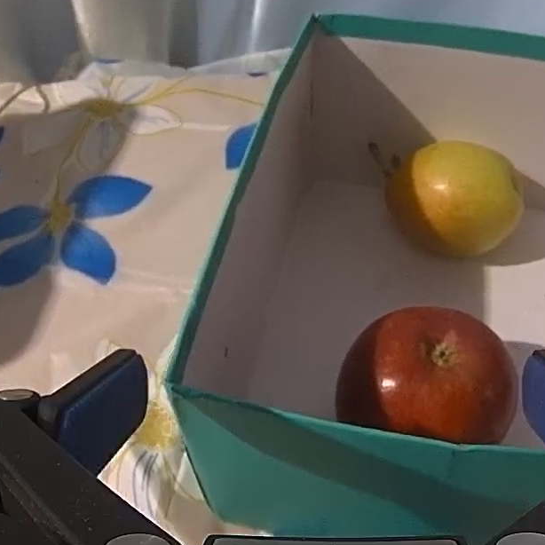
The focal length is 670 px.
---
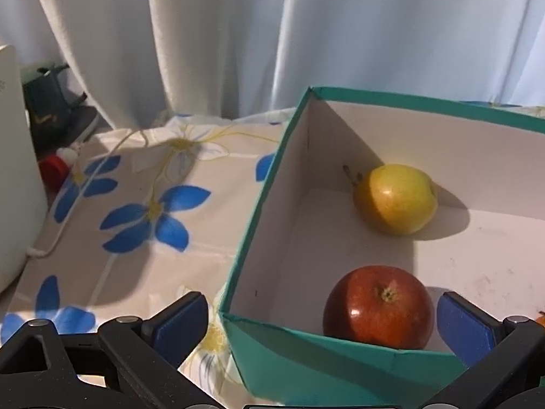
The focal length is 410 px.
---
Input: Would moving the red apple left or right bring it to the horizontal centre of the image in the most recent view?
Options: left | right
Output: left
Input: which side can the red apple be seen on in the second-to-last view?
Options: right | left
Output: right
